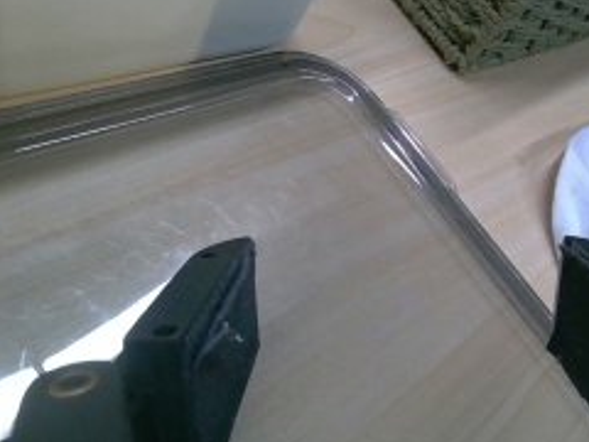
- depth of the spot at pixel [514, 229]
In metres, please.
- Approximately 0.205 m.
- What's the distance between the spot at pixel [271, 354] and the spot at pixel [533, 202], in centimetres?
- It comes to 14.0 cm.
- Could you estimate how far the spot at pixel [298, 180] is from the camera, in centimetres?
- It's 17.5 cm away.
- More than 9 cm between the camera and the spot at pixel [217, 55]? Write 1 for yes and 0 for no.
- 1
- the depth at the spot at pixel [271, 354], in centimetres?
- The spot at pixel [271, 354] sits about 14.1 cm away.
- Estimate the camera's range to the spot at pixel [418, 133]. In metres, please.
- Somewhere near 0.212 m.
